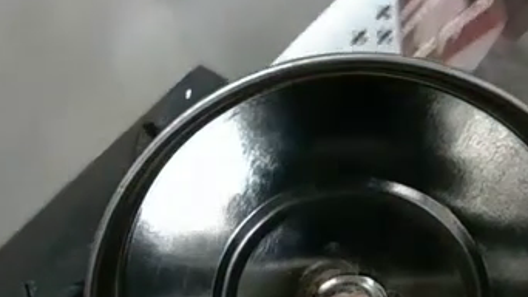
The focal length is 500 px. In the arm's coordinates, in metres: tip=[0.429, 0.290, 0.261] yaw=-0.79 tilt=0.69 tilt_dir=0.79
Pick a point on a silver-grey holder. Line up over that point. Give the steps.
Silver-grey holder: at (360, 269)
Going straight down, the gripper lands at: (340, 254)
Offset right in the picture ~ 0.002 m
Offset up in the picture ~ -0.006 m
Picture right, in the arm's axes = (cos(yaw), sin(yaw)) = (cos(-0.79), sin(-0.79)) = (0.704, -0.710)
Picture up, in the arm's axes = (-sin(yaw), cos(yaw)) = (0.710, 0.704)
Move = offset right * picture right + offset up * picture up = 0.002 * (0.704, -0.710) + (-0.006) * (0.710, 0.704) = (-0.003, -0.006) m
Goal = tip + move = (0.429, 0.290) + (-0.003, -0.006) = (0.426, 0.284) m
Distance to move = sqrt((-0.003)**2 + (-0.006)**2) = 0.007 m
Already lined up (within 0.02 m)? 0.007 < 0.02, so yes
